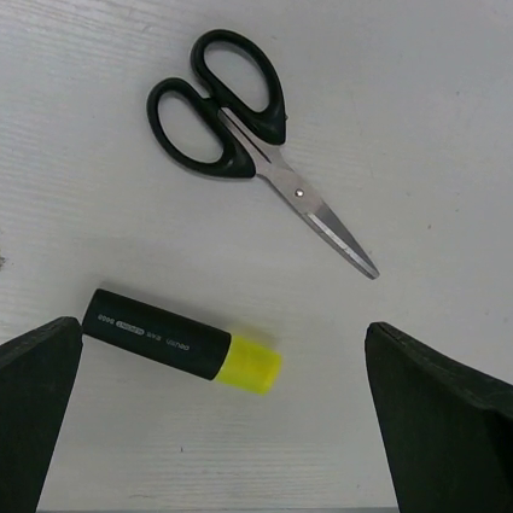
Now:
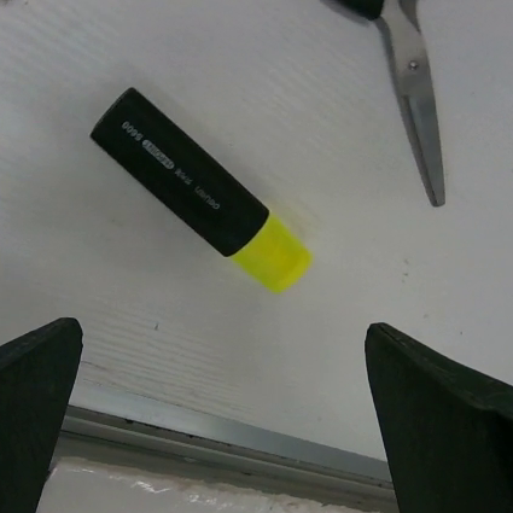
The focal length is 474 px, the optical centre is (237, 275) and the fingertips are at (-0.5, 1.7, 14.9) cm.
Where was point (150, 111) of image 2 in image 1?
[116, 300]
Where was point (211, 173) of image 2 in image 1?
[175, 325]
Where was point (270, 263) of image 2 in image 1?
[248, 372]
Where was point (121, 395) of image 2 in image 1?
out of view
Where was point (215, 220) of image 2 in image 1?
[190, 357]
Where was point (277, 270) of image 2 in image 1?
[256, 376]
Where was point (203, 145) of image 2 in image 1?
[165, 305]
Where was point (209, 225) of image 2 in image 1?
[187, 362]
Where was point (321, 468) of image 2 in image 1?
out of view
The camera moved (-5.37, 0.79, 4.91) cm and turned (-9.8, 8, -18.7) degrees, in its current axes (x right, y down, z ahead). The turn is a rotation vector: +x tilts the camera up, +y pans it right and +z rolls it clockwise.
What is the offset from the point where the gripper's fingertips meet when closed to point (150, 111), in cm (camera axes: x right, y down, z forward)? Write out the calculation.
Match in image 1: (116, 300)
Lens distortion: small
With the camera's turn undone = (116, 300) rotated by (9.8, -8, 18.7) degrees = (53, 165)
Parallax in x = 53 - 150 = -97 px
Pixels from centre = 53 - 237 = -184 px
Depth = (focal length × move right - pixels from centre × move ahead) / parallax = (474 × (-5.37) - (-184) × 4.91) / (-97) = (-2545.38 - (-903.44)) / (-97) = -1641.94 / (-97) = 16.9 cm
Right of the camera = (x - centre x) × depth / focal length = (150 - 237) × 16.9 / 474 = -3.1 cm
Down from the camera = (y - centre y) × depth / focal length = (111 - 275) × 16.9 / 474 = -5.8 cm
Offset = (right, down, depth) - fingertips = (-3.1, -5.8, 16.9) - (-0.5, 1.7, 14.9) = (-2.6, -7.5, 2.0) cm
Between the fingers? no
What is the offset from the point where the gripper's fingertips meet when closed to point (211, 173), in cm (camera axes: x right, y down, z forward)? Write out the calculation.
Match in image 1: (175, 325)
Lens distortion: small
With the camera's turn undone = (175, 325) rotated by (9.8, -8, 18.7) degrees = (107, 211)
Parallax in x = 107 - 211 = -104 px
Pixels from centre = 107 - 237 = -130 px
Depth = (focal length × move right - pixels from centre × move ahead) / parallax = (474 × (-5.37) - (-130) × 4.91) / (-104) = (-2545.38 - (-638.3)) / (-104) = -1907.08 / (-104) = 18.3 cm
Right of the camera = (x - centre x) × depth / focal length = (211 - 237) × 18.3 / 474 = -1.0 cm
Down from the camera = (y - centre y) × depth / focal length = (173 - 275) × 18.3 / 474 = -3.9 cm
Offset = (right, down, depth) - fingertips = (-1.0, -3.9, 18.3) - (-0.5, 1.7, 14.9) = (-0.5, -5.6, 3.4) cm
Between the fingers? no
